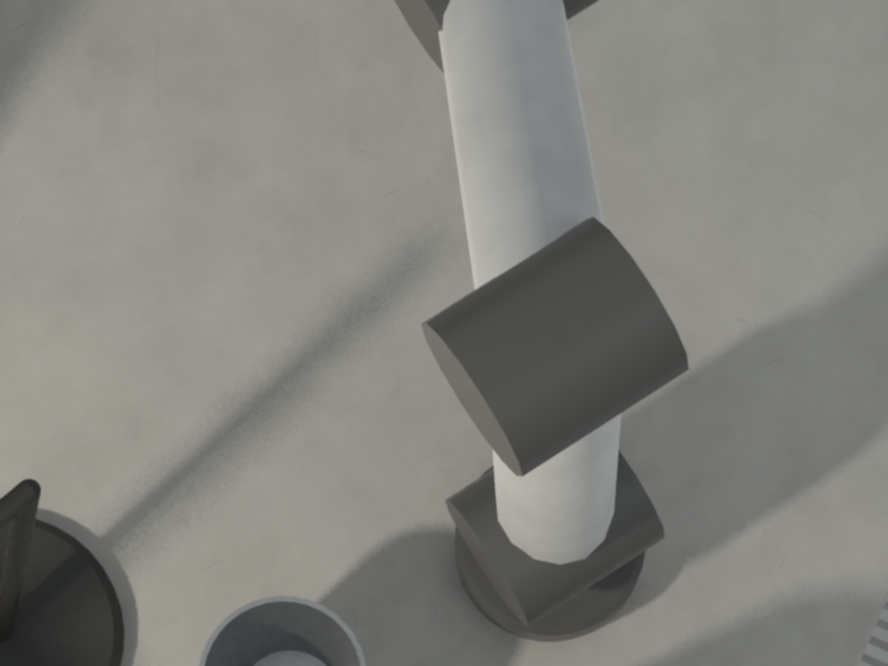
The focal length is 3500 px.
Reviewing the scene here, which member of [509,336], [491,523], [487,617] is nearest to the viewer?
[509,336]

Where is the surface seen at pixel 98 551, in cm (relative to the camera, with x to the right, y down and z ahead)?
(-19.8, 12.5, 200.2)

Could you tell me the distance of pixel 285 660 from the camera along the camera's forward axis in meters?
1.985

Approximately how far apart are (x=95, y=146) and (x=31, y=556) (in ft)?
0.816

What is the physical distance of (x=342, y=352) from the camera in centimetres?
202.8

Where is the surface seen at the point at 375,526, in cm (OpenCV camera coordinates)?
(-3.9, 11.1, 200.6)

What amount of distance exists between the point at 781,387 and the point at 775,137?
0.492 feet

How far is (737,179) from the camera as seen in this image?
205.1 cm

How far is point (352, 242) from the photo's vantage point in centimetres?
204.2

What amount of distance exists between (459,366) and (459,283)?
0.511 meters

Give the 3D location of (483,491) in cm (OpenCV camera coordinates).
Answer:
(2.1, 8.5, 187.7)

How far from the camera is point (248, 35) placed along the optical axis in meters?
2.070

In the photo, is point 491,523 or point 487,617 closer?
point 491,523

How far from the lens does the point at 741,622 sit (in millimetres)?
1995

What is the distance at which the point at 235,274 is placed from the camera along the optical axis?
2038 millimetres

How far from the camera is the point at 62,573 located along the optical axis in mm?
1981

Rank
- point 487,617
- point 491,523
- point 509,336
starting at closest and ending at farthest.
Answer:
point 509,336 → point 491,523 → point 487,617

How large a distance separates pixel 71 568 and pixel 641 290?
0.565m

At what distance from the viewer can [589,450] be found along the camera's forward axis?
1634 mm

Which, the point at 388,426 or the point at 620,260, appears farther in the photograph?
the point at 388,426

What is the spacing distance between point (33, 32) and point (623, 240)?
370 mm

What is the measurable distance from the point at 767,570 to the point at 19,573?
43.5 centimetres

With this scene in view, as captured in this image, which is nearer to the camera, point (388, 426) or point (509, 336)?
point (509, 336)
